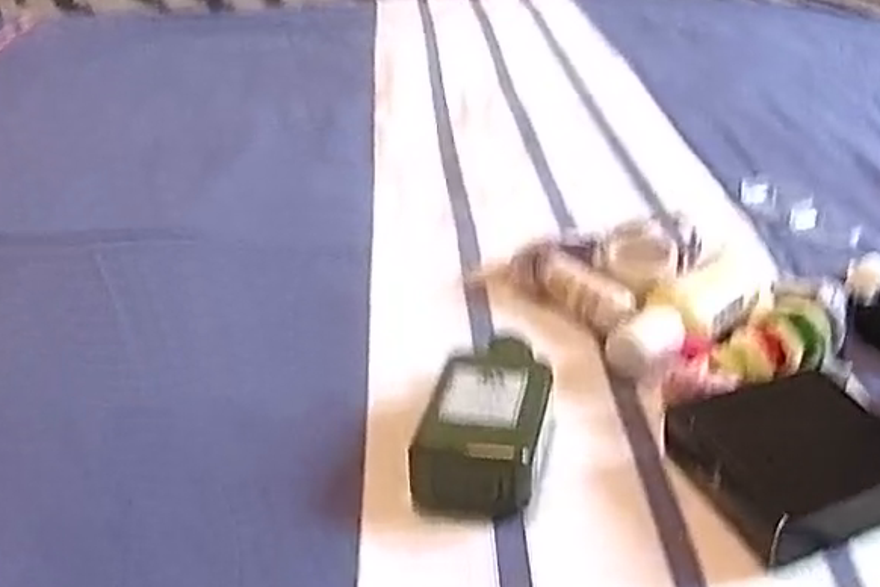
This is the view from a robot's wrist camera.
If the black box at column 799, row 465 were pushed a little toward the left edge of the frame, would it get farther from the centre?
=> no
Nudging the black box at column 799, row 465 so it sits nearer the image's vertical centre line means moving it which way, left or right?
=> left
